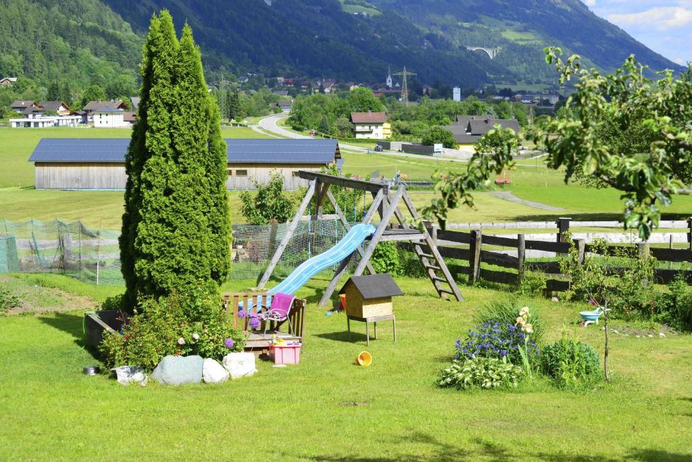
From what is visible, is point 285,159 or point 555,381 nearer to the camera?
point 555,381

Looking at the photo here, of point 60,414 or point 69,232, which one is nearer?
point 60,414

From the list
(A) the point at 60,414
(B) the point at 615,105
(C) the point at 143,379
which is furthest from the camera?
(C) the point at 143,379

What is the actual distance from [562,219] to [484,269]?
12.3 ft

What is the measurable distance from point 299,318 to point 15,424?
6.42 m

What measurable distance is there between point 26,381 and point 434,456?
6468mm

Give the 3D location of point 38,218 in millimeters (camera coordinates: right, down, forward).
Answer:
(-17088, -713, 45062)

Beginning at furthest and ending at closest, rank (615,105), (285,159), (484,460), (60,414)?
1. (285,159)
2. (60,414)
3. (484,460)
4. (615,105)

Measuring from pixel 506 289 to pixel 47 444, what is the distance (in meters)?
14.1

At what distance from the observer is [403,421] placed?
9.87 metres

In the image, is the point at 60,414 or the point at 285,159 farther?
the point at 285,159

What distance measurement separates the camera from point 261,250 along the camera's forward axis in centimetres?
2528

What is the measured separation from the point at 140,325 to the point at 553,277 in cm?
1185

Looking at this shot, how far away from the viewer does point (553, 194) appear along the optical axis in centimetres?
6475

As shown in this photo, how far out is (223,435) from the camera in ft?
30.7

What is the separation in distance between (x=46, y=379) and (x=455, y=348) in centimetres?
633

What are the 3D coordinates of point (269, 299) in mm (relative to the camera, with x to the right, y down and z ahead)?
(-1492, 1328, 15789)

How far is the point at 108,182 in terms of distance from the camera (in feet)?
206

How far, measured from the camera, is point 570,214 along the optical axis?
50438mm

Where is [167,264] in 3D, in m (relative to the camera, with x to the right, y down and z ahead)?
(-3.07, 0.58, 13.99)

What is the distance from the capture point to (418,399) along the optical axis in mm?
10867

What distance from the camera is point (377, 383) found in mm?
12047

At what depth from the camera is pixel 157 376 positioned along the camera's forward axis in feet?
39.4
